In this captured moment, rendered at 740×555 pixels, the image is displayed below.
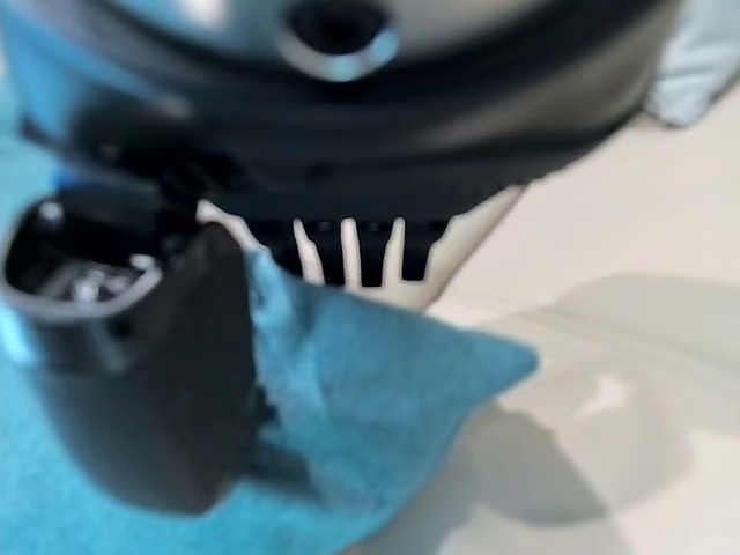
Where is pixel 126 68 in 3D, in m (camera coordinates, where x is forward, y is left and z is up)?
(0.042, 0.030, 0.027)

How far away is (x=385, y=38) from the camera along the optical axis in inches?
1.65

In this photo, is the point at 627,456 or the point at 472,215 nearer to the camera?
the point at 627,456

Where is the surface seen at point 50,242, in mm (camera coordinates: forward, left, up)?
(58, 53, 8)

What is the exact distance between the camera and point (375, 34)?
42 millimetres

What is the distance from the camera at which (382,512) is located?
0.14m

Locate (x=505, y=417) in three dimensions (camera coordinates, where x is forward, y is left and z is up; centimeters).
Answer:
(23.3, -9.2, -8.6)

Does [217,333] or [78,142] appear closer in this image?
[78,142]

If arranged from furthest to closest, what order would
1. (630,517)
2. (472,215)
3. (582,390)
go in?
(472,215)
(582,390)
(630,517)

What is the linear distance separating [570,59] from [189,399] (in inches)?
3.40

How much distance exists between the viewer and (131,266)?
0.06m

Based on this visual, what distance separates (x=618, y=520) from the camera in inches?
6.25

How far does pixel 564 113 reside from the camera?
5.4 centimetres

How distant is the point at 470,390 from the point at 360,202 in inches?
4.19

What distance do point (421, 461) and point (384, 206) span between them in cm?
11.6

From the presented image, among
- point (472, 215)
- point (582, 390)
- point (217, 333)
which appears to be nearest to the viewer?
point (217, 333)

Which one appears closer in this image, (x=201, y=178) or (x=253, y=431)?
(x=201, y=178)

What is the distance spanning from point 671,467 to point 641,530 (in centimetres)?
3.1

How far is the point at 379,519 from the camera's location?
0.15 metres

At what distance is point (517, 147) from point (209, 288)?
0.06m

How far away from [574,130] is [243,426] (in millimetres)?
101

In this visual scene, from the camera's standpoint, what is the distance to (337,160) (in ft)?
0.18

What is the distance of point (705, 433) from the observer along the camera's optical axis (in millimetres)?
155
